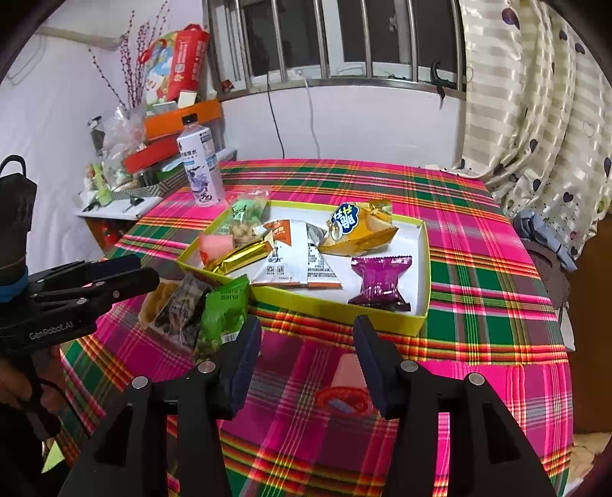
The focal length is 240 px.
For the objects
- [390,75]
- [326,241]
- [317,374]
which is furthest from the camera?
[390,75]

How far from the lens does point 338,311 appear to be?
206 mm

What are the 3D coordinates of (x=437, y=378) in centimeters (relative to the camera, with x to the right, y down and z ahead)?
(4.9, 4.5, 7.0)

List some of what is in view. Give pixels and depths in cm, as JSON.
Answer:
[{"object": "yellow tray", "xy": [337, 306], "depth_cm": 20.0}, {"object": "pink jelly cup", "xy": [214, 245], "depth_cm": 27.5}, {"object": "gold bar", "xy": [241, 258], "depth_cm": 27.4}, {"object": "yellow chip bag", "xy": [358, 229], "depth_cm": 23.8}, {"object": "purple candy", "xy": [381, 281], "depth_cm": 20.6}, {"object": "table", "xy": [478, 275], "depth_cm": 23.8}]

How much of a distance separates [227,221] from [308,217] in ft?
0.379

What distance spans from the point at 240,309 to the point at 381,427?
0.158m

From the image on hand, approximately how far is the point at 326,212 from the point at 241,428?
275 mm

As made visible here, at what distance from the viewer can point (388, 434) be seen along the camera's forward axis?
13.5 centimetres

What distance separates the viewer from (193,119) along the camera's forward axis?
330 millimetres

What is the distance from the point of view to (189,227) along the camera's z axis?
380 mm

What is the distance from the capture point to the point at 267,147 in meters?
0.793

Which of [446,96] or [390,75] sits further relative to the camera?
[390,75]

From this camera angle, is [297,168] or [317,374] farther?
[297,168]

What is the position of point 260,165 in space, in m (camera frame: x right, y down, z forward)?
(-0.121, -0.252, 0.585)

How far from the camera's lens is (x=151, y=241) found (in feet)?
1.197

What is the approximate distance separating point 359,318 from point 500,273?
0.264 metres

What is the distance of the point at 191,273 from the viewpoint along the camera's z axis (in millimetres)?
251

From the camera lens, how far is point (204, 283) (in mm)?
228
